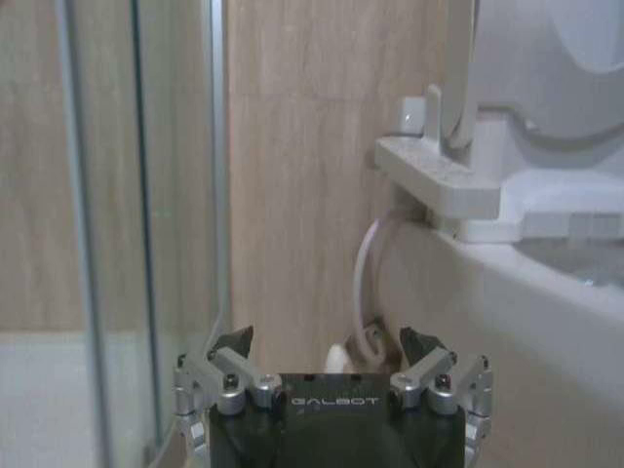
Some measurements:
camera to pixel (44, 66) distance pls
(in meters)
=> Estimated at 0.719 m.
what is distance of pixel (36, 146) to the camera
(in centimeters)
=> Close to 73.5 cm.
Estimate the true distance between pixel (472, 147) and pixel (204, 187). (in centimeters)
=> Around 54.3 cm, point to point.
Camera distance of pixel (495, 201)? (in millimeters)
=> I'd estimate 315 mm.
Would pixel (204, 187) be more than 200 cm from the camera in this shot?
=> No.
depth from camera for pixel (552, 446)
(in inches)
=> Estimated at 12.4 in.
